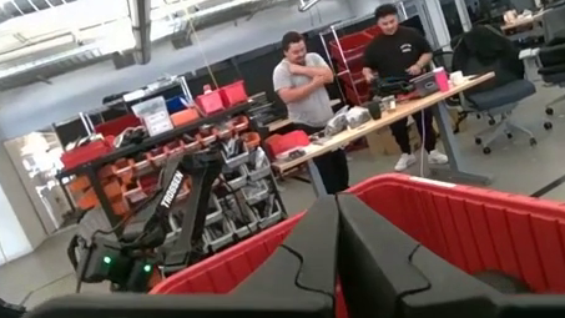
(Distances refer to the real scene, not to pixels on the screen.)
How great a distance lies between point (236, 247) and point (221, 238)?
200.3 cm

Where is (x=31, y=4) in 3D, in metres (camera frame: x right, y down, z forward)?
(-2.204, -1.362, 3.502)

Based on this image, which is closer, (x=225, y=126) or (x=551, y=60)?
(x=225, y=126)

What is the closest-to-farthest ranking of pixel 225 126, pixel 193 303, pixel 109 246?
pixel 193 303, pixel 109 246, pixel 225 126

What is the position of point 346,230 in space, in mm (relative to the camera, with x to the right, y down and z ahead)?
(13, 15, 84)

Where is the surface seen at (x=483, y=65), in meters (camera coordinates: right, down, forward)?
(1.603, -0.747, 3.104)

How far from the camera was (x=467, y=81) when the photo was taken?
2.856 meters

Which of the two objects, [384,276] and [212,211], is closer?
[384,276]

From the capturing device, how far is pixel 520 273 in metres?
0.458

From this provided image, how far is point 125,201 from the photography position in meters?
2.612

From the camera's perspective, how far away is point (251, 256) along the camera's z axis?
0.626m

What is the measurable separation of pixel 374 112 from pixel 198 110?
4.119 feet

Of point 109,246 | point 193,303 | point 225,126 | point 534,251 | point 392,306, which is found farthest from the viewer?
point 225,126

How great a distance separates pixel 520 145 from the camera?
3.413 m

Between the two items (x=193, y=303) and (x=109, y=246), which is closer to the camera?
(x=193, y=303)

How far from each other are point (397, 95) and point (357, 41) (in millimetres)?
2189

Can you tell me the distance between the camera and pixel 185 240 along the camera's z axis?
0.889m

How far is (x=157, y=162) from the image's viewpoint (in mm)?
2408

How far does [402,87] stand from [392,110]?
0.293 metres

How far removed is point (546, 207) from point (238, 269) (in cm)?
41.8

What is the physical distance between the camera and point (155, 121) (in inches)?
94.60

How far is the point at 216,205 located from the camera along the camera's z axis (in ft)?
8.398

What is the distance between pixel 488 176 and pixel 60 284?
408.6cm
